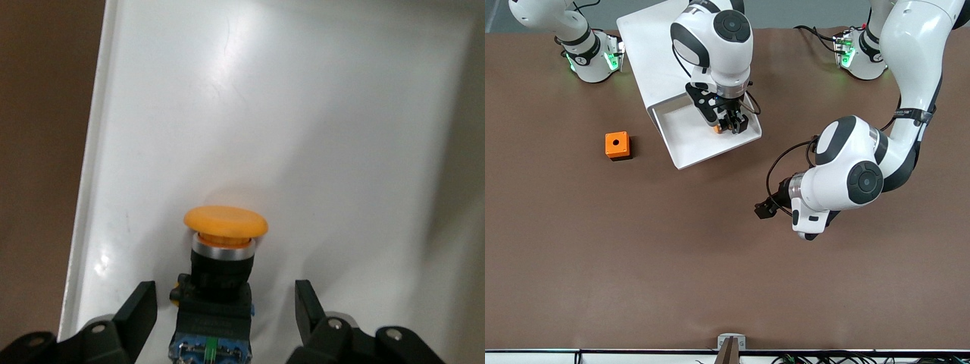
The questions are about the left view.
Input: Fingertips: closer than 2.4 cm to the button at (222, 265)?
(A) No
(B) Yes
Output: A
